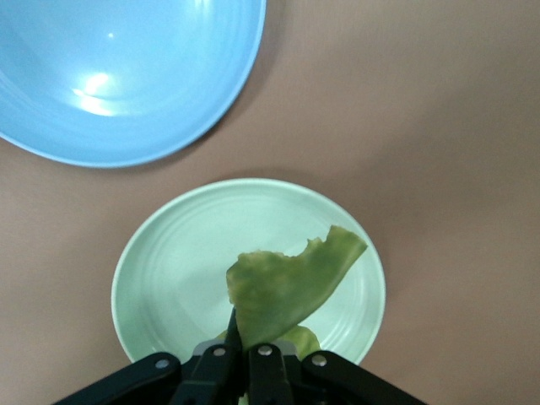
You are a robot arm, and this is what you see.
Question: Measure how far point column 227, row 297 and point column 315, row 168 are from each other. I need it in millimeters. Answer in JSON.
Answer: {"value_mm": 121}

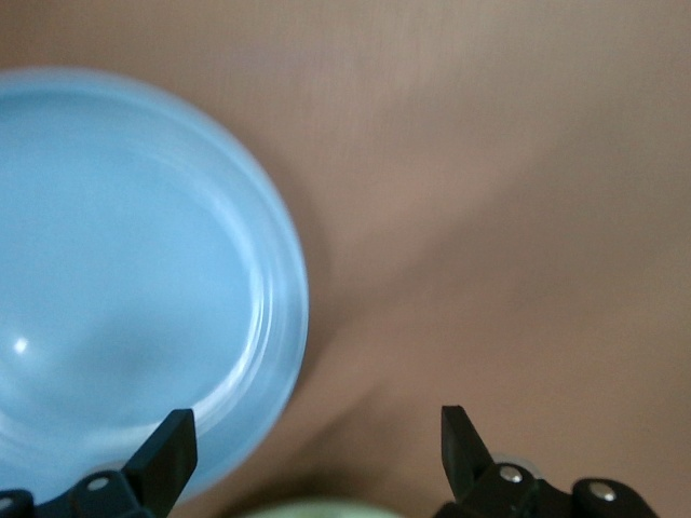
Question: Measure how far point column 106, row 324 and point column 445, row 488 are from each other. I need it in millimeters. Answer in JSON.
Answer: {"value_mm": 211}

